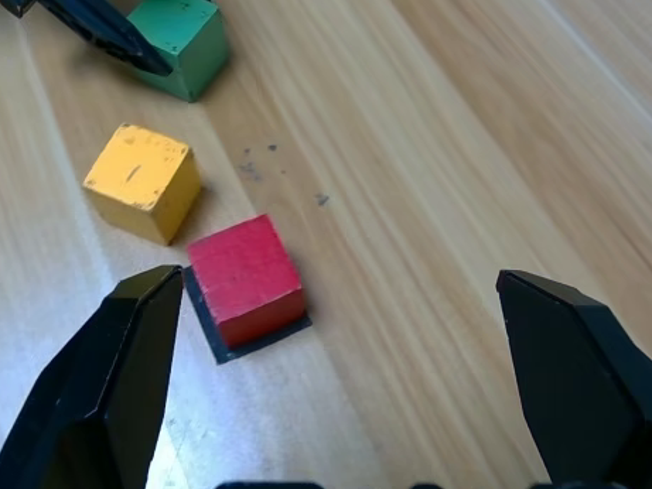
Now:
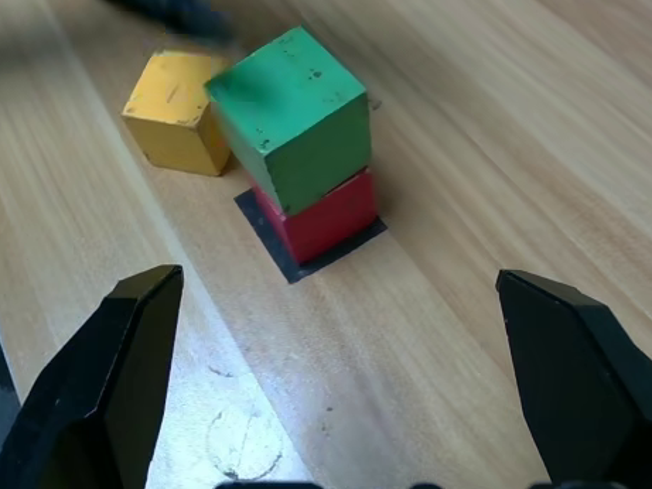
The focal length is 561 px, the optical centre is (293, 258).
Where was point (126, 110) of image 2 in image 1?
[87, 182]
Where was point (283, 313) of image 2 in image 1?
[208, 391]
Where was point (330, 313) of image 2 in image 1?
[249, 397]
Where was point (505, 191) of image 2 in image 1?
[419, 306]
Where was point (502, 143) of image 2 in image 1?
[424, 259]
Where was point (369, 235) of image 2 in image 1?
[295, 328]
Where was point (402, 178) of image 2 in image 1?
[332, 278]
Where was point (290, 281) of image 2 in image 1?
[218, 362]
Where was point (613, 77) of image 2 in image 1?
[527, 213]
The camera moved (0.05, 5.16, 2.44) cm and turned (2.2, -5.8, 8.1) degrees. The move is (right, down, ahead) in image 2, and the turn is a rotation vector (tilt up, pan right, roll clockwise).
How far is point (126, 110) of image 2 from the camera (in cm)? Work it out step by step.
In image 1: (87, 182)
Lens distortion: small
Corrected for the turn = (87, 182) rotated by (-2.2, 5.8, -8.1) degrees = (143, 231)
Parallax in y = 231 − 110 = 121 px
Pixels from centre = 231 − 258 = -27 px
Depth = (focal length × move down − pixels from centre × move ahead) ÷ parallax = (561 × 5.16 − (-27) × 2.44) ÷ 121 = (2894.76 − (-65.88)) ÷ 121 = 2960.64 ÷ 121 = 24.5 cm
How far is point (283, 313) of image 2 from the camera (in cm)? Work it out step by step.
In image 1: (208, 391)
Lens distortion: small
Corrected for the turn = (208, 391) rotated by (-2.2, 5.8, -8.1) degrees = (286, 419)
Parallax in y = 419 − 313 = 106 px
Pixels from centre = 419 − 258 = 161 px
Depth = (focal length × move down − pixels from centre × move ahead) ÷ parallax = (561 × 5.16 − 161 × 2.44) ÷ 106 = (2894.76 − 392.84) ÷ 106 = 2501.92 ÷ 106 = 23.6 cm
